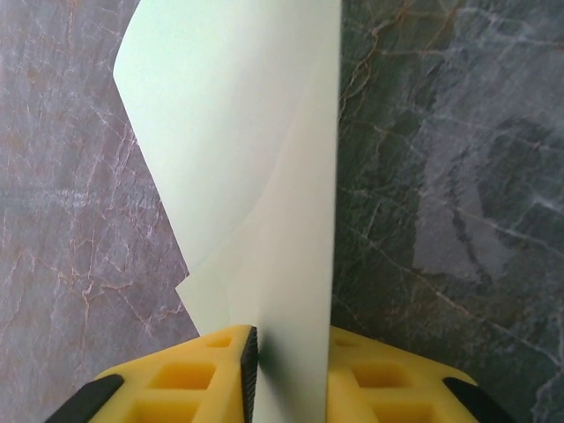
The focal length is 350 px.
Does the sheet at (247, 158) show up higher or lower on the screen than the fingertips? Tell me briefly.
In the picture, the sheet at (247, 158) appears higher than the fingertips.
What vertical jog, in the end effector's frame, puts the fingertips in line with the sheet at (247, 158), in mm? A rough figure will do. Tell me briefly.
It's 41 millimetres up in the gripper's frame.
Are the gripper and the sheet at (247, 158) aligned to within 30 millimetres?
No.
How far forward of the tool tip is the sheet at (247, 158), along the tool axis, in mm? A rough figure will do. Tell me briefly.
About 34 millimetres.
